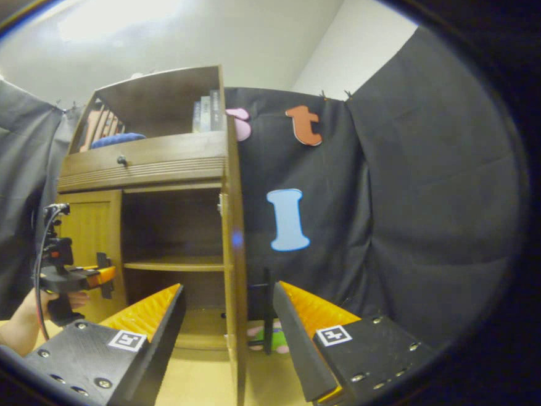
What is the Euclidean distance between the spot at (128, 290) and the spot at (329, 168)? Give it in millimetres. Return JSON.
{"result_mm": 1010}
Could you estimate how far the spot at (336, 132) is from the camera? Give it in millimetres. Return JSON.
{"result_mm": 1060}
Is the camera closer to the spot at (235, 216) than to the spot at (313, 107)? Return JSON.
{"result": true}
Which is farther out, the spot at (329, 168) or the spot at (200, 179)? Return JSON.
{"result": "spot at (329, 168)"}
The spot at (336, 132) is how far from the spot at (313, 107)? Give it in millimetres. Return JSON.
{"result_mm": 228}
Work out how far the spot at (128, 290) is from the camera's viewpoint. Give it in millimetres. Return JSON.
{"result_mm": 371}
